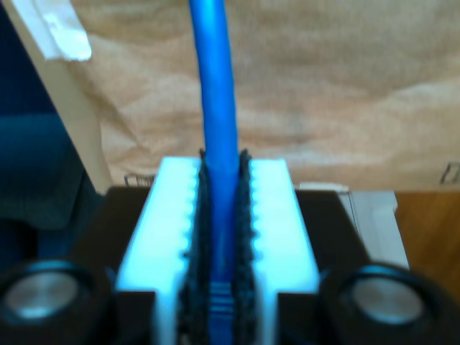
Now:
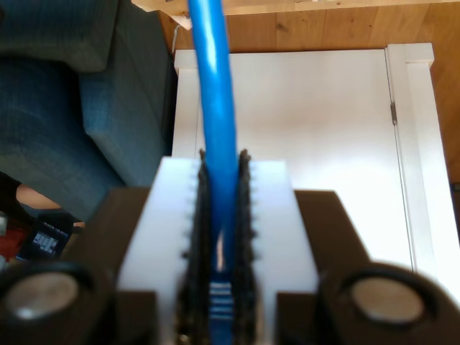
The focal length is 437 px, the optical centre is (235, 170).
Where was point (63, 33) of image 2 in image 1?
[27, 195]
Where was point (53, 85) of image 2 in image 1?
[9, 248]
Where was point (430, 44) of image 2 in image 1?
[391, 191]
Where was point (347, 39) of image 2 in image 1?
hidden
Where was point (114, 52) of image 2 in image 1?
[80, 209]
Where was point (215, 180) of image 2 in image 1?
moved
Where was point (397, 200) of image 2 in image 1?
out of view
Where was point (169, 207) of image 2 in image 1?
moved
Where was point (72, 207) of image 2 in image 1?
out of view
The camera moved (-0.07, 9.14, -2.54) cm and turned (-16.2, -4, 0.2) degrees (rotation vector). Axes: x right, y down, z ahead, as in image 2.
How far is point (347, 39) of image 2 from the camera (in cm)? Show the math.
Match in image 1: hidden, so can't triangulate
Estimated depth: about 195.9 cm
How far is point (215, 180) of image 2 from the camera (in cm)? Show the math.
Match in image 1: it moved, so can't triangulate
Estimated depth: about 10.5 cm
